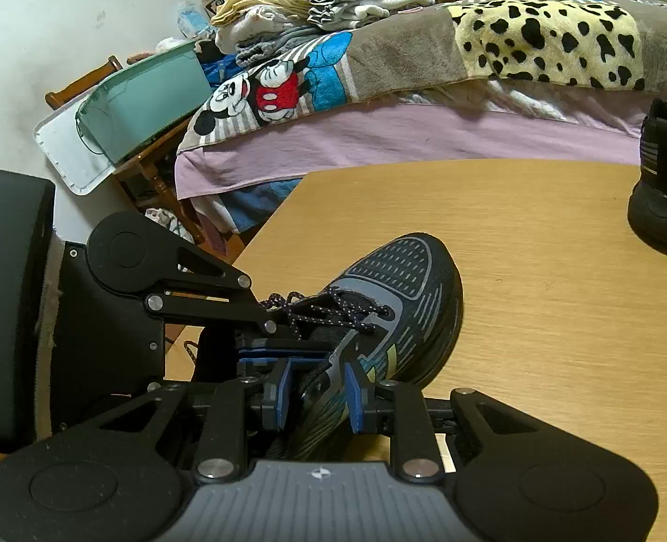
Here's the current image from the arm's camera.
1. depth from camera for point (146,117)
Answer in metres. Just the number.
1.041
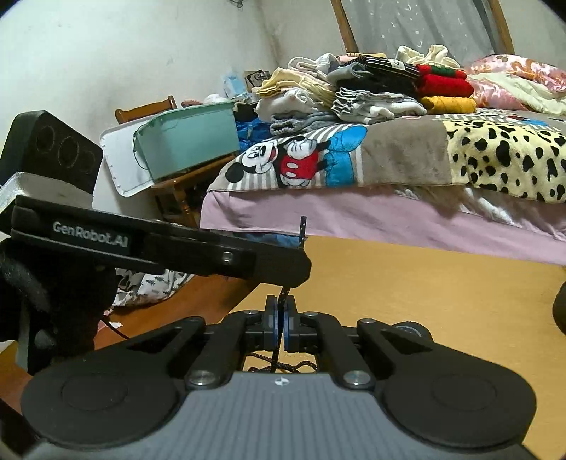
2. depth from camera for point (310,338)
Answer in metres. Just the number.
0.099
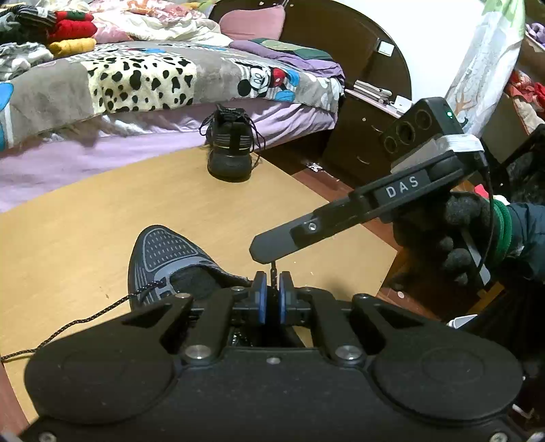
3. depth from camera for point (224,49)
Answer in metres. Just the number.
1.037
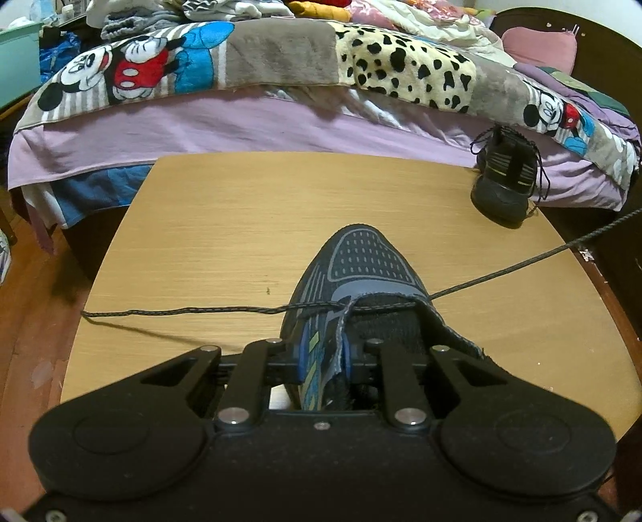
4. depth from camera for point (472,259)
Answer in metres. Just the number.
0.315
